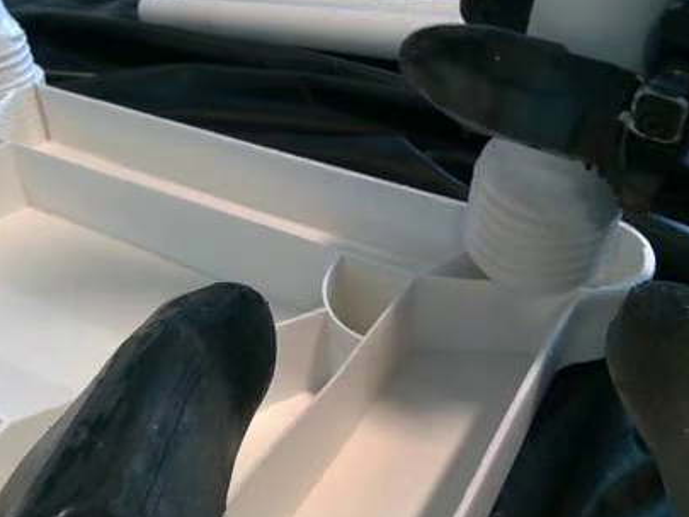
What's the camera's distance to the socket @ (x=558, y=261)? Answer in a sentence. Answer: Measured from the camera, the socket @ (x=558, y=261) is 8.0in away.
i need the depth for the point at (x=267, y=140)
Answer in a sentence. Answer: In camera coordinates, the point at (x=267, y=140) has a depth of 14.0in.
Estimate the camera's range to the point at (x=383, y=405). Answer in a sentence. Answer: As far as I can tell, the point at (x=383, y=405) is 8.8in from the camera.
